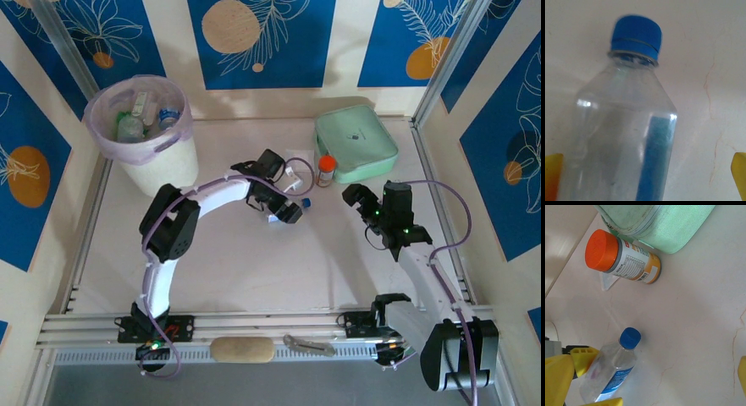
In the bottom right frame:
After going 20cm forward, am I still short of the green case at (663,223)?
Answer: no
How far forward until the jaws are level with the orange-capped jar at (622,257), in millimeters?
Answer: The orange-capped jar at (622,257) is 152mm ahead.
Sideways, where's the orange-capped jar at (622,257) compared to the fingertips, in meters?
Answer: It's 0.043m left.
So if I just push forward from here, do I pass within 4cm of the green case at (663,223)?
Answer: no
